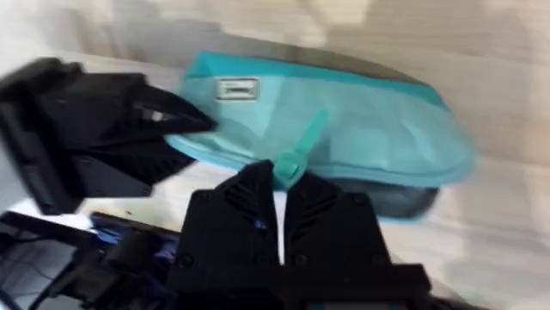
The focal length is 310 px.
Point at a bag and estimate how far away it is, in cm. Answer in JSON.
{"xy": [377, 129], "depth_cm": 21.9}
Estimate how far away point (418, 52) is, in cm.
24.9
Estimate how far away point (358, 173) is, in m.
0.212
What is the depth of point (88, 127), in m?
0.209
